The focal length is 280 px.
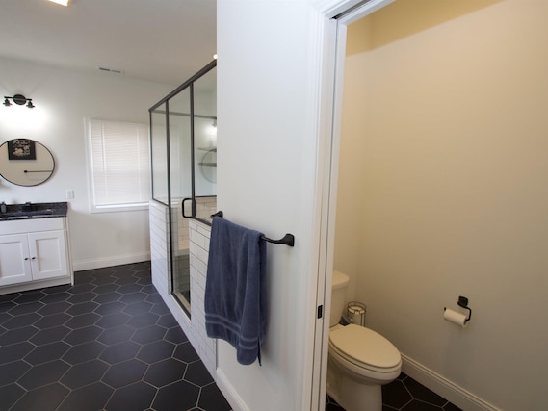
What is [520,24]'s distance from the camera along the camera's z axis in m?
1.38

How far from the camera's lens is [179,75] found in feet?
11.8

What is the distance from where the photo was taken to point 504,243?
1502 millimetres

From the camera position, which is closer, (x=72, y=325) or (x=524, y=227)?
(x=524, y=227)

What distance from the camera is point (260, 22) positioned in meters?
1.22

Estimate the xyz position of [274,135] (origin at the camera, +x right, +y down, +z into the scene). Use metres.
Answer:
(0.00, -0.29, 1.18)

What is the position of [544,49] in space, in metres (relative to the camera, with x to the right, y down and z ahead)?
(1.26, -0.73, 1.32)

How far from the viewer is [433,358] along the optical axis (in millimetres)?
1843

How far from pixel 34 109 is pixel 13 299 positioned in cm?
216

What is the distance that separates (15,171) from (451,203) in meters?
4.37

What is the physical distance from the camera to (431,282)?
1822 mm

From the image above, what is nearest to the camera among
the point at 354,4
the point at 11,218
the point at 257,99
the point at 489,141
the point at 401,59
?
the point at 354,4

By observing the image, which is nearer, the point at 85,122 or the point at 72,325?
the point at 72,325

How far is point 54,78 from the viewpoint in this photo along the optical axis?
3.32 m

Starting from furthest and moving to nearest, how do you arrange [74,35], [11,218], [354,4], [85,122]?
[85,122] → [11,218] → [74,35] → [354,4]

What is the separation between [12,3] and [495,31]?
309 centimetres

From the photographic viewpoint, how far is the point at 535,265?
140cm

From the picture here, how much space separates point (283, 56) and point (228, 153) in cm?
59

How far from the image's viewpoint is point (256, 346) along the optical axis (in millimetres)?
1233

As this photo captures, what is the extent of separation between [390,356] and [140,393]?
1.57 meters

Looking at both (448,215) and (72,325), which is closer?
(448,215)

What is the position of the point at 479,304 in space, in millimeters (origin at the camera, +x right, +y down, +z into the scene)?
(1171, 566, 1619)

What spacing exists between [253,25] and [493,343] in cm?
207
